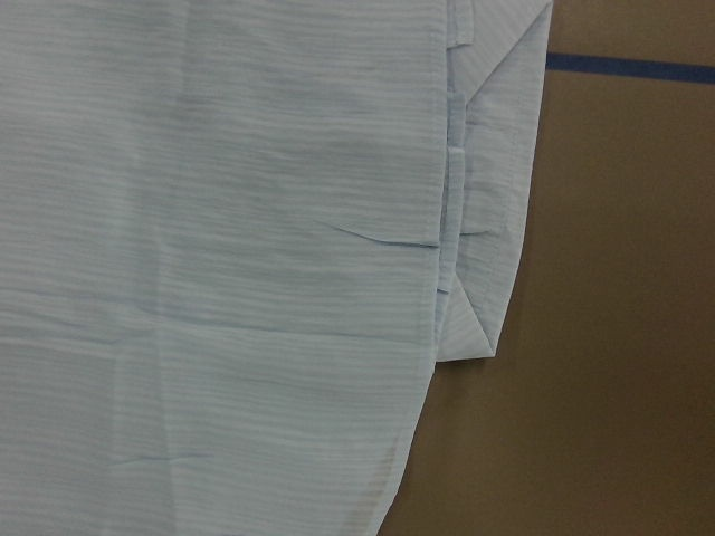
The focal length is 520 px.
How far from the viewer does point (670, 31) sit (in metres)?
0.29

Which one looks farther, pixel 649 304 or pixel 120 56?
pixel 120 56

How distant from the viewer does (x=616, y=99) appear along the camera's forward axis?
28.9 centimetres

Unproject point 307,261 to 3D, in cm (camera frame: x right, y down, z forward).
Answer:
(-2.9, -0.3, 29.5)

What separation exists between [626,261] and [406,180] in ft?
0.42

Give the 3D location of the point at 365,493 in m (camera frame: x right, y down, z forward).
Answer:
(0.004, 0.125, 0.285)

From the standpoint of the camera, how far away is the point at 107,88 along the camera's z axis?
0.30m

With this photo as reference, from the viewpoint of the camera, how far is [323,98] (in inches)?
11.60

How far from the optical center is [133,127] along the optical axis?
30.3 centimetres

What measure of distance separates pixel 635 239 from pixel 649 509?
147mm

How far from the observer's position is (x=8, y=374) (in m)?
0.30

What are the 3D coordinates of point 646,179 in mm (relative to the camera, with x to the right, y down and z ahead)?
(159, -48, 286)

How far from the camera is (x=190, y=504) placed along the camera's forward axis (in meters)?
0.29

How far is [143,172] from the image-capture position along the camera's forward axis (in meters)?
0.30

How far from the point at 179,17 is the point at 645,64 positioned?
0.27 meters

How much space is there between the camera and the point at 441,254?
290 millimetres

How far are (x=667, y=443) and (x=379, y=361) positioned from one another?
0.16m

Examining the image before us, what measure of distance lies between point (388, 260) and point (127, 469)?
7.41 inches

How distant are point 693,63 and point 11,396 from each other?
16.96 inches
